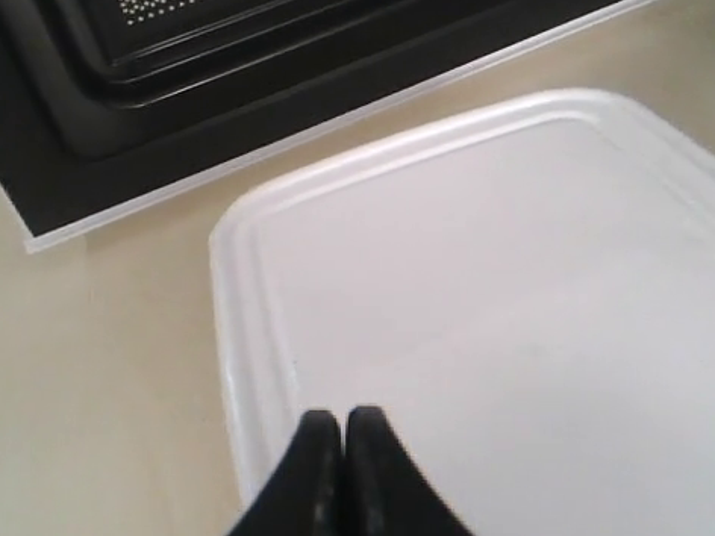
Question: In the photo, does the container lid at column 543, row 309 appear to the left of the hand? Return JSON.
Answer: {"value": false}

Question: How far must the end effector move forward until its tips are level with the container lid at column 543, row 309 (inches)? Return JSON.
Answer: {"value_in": 4.9}

